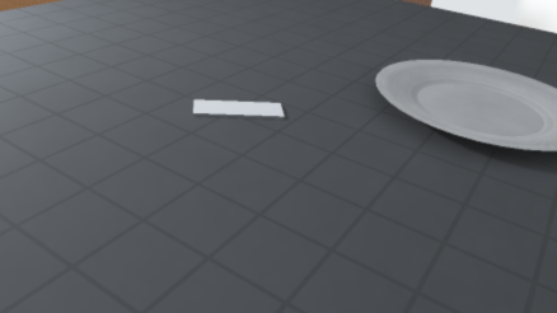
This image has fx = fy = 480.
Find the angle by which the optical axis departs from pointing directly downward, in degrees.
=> Around 59 degrees
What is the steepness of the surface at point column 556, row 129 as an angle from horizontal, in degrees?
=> Around 17 degrees
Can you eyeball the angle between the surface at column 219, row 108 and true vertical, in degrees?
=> Around 88 degrees
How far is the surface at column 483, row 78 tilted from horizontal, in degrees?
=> Around 16 degrees
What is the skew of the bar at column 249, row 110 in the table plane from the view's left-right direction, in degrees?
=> Around 7 degrees
